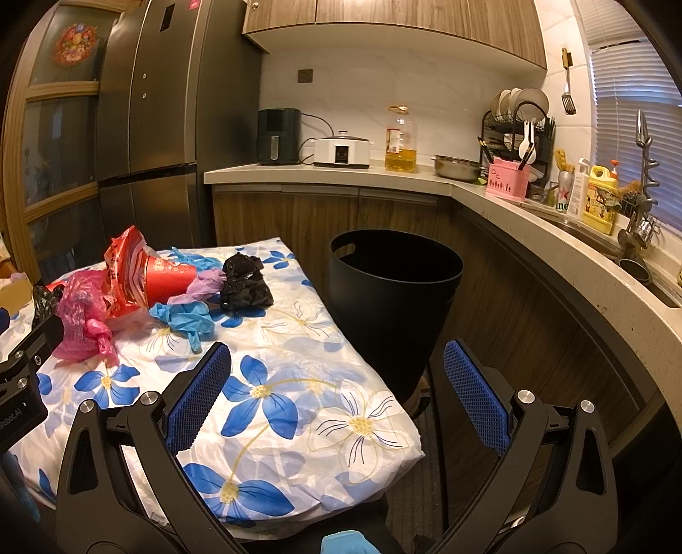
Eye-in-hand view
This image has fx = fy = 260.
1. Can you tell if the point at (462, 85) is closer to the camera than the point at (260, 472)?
No.
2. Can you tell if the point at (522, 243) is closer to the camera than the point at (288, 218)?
Yes.
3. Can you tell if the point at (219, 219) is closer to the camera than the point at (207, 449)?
No.
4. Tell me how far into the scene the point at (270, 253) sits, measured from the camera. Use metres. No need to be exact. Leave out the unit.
0.59
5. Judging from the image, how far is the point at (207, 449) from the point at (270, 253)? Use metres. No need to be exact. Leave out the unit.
0.47
